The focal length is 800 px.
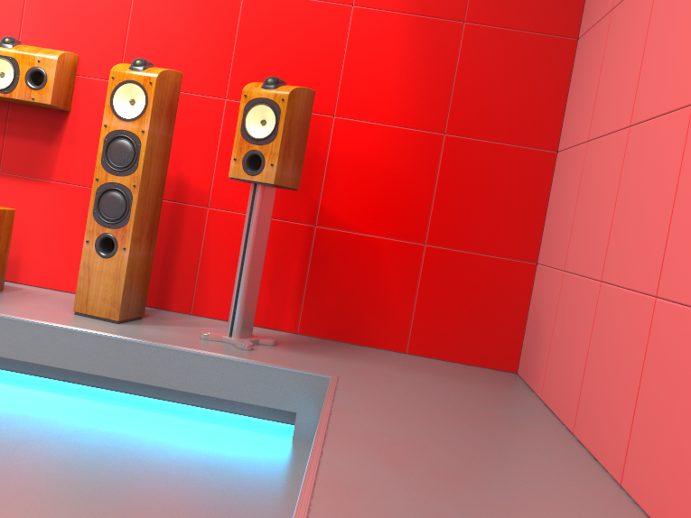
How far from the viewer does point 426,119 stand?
11.7ft

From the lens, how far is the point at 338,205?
3611 millimetres

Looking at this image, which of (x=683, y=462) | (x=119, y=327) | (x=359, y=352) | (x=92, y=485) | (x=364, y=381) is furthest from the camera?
(x=359, y=352)

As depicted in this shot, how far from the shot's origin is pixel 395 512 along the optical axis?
5.39 feet

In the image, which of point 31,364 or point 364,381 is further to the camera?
point 31,364

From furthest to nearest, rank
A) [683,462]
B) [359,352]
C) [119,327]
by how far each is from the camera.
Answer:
[359,352] > [119,327] > [683,462]

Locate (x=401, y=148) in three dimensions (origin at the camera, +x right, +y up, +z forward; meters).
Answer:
(0.25, 0.49, 3.59)

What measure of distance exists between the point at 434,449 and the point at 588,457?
0.52 metres

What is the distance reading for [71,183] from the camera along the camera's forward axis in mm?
3648

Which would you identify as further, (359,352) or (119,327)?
(359,352)

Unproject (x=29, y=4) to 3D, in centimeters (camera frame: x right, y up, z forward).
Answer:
(-146, 117, 361)

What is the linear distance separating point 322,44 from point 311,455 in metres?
2.20

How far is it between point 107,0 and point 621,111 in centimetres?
231

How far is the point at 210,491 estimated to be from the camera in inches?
88.3

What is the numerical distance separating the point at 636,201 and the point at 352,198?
1476mm

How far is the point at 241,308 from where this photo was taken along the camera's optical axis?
3.14 m

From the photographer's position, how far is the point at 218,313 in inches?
144

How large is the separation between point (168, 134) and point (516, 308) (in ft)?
5.55

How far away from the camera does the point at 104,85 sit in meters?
3.62

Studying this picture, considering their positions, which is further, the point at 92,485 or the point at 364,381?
the point at 364,381

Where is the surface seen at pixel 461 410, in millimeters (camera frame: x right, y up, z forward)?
(383, -502, 2691)

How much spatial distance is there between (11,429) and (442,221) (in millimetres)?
1989

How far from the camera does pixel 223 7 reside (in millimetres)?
3582
